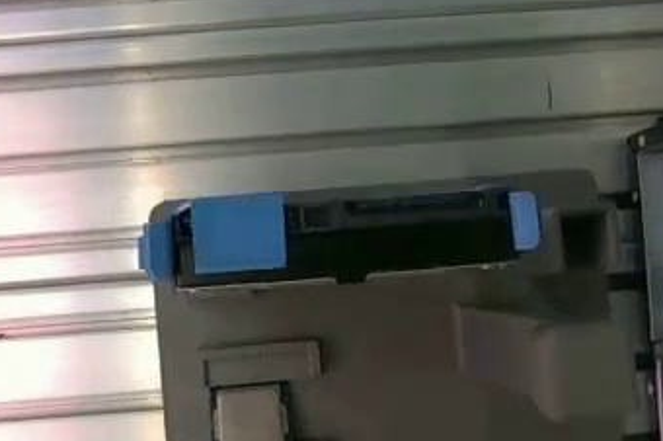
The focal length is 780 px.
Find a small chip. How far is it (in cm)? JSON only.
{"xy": [252, 424], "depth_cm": 35.8}
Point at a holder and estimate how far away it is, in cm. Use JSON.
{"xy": [406, 379], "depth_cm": 37.0}
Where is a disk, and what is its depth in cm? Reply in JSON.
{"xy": [338, 233], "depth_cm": 22.3}
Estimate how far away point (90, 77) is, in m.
0.38
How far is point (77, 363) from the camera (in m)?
0.37
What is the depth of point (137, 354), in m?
0.38
